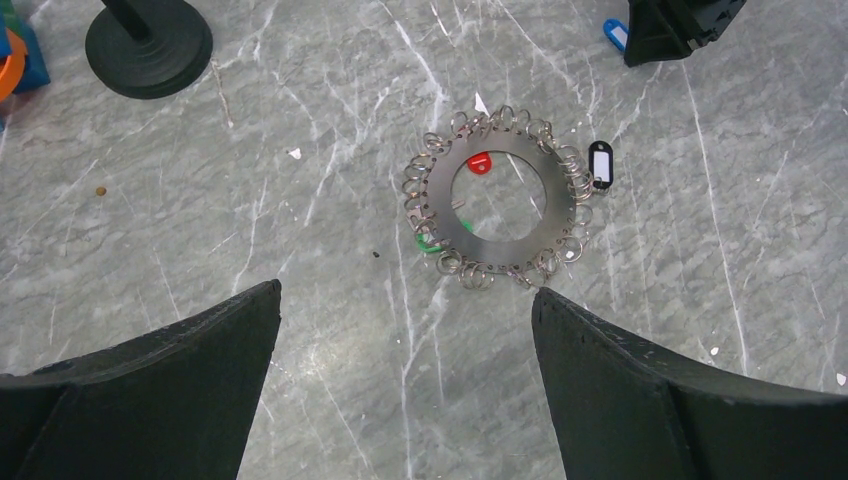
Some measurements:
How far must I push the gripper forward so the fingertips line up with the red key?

The forward distance from the fingertips along the gripper's pointing direction to the red key is 22.5 cm.

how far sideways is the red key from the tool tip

With respect to the gripper tips, the lateral displacement of the red key is 5.4 cm to the right.

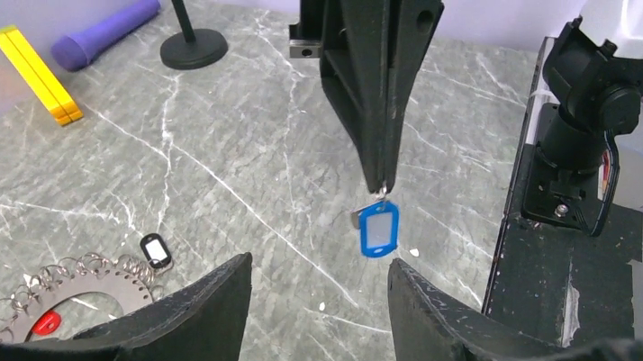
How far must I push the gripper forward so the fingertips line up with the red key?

The forward distance from the fingertips along the gripper's pointing direction to the red key is 7.0 cm.

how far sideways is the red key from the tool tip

With respect to the gripper tips, the lateral displacement of the red key is 26.0 cm to the left.

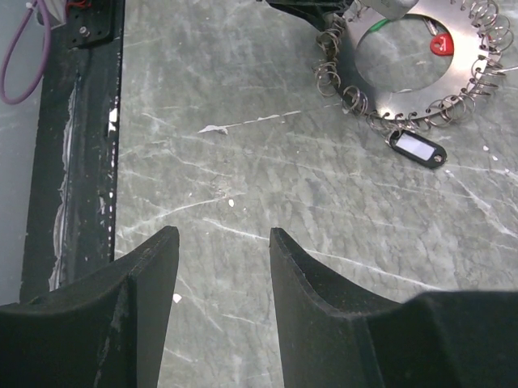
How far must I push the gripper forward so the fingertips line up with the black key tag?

The forward distance from the fingertips along the gripper's pointing direction to the black key tag is 14.5 cm.

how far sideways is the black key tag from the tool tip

With respect to the gripper tips, the lateral displacement of the black key tag is 16.6 cm to the right.

